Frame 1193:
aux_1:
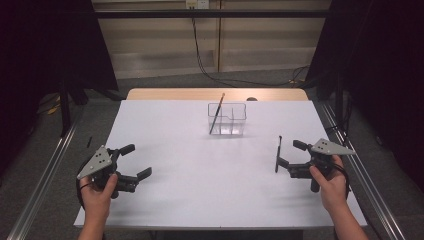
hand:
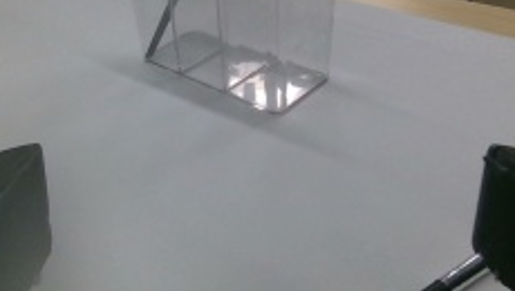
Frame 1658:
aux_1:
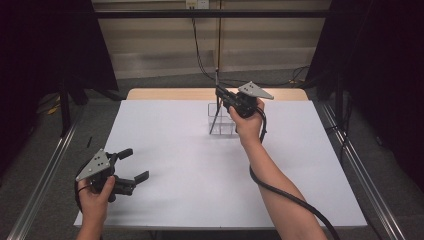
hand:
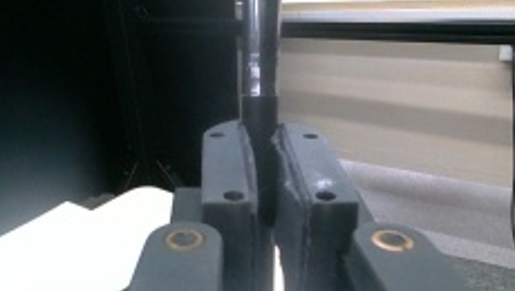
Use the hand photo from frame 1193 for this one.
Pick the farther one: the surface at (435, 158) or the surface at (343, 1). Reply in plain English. The surface at (343, 1) lies farther out.
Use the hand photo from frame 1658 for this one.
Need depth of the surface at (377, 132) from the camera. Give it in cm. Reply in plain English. Maybe 147.4 cm.
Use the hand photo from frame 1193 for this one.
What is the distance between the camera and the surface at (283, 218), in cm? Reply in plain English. 22.7 cm from the camera.
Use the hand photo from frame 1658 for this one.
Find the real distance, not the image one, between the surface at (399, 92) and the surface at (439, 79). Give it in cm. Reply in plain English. Best guess: 11.5 cm.
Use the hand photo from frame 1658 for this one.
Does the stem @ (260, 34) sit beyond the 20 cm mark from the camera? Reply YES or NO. NO
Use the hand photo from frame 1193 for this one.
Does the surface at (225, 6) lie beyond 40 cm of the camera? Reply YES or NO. NO
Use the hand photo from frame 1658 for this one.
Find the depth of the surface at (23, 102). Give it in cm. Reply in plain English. 126.4 cm or so.
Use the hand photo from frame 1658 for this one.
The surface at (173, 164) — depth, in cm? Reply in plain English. The depth is 152.8 cm.
